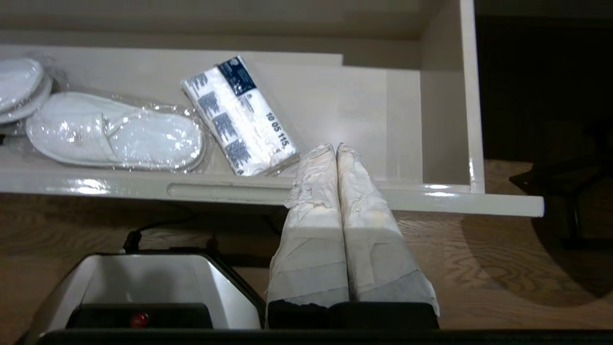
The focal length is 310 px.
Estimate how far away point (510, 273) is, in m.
0.84
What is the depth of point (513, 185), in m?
0.88
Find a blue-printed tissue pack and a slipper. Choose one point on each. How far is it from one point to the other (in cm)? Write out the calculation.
Blue-printed tissue pack: at (226, 97), depth ~ 48.2 cm
Slipper: at (90, 131), depth ~ 46.7 cm
Difference in the image plane ~ 21.3 cm
Depth difference = 48.2 - 46.7 = 1.5 cm
Distance = sqrt(difference in the image plane**2 + depth difference**2) = sqrt(21.3**2 + 1.5**2) = 21.4 cm
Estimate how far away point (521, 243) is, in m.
0.85
